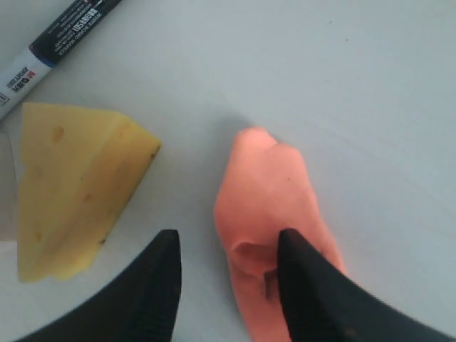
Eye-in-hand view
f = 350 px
- Hey, is the clay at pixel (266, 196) within 5 cm of your fingertips right now? Reply YES or NO.
- YES
